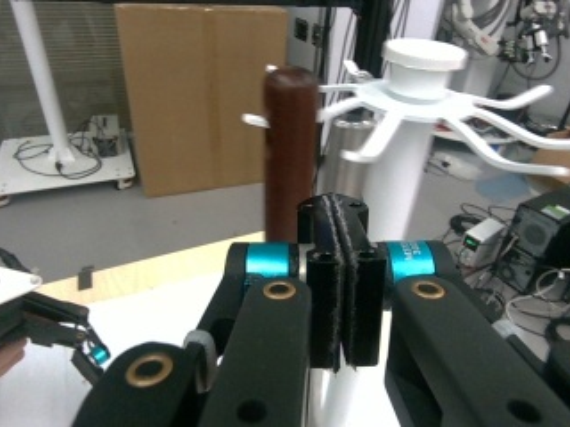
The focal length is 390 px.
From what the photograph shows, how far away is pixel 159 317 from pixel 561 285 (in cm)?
157.8

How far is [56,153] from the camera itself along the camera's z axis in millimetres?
2055

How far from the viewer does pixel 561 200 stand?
151.1 cm

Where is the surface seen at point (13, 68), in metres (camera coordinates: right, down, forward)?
(-1.491, -0.797, 2.121)

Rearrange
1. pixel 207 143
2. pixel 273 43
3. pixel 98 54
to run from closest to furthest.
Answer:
pixel 273 43 → pixel 207 143 → pixel 98 54

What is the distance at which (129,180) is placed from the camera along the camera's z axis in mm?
2033

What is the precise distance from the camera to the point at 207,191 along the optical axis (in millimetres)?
2074

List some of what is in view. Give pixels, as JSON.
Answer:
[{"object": "brown handle", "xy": [291, 152]}]

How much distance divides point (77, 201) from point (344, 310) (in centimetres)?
211.8

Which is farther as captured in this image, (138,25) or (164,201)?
(164,201)

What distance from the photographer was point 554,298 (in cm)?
151.8

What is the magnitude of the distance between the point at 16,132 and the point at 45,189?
0.597m

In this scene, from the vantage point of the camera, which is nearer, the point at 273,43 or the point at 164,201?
the point at 273,43

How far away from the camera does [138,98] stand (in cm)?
172.2

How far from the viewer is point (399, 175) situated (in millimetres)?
148

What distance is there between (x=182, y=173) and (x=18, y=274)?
175.0 centimetres

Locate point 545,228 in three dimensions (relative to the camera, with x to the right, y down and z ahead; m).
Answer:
(0.968, 0.056, 1.417)

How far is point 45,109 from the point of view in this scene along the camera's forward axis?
1.912 metres
